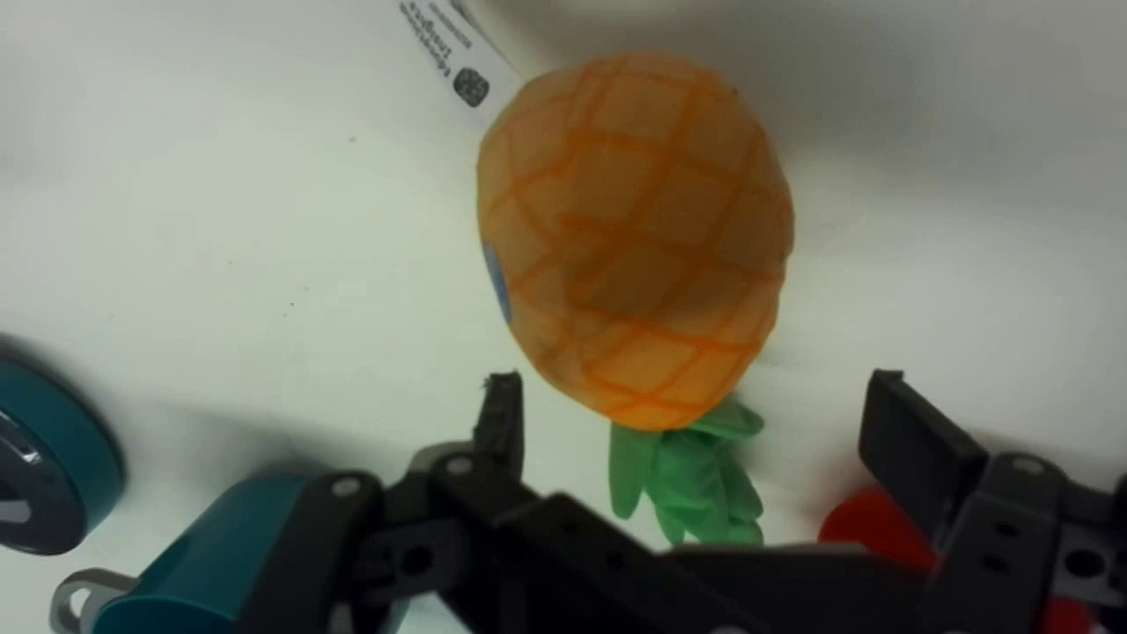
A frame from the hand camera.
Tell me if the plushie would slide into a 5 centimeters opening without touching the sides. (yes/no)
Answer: no
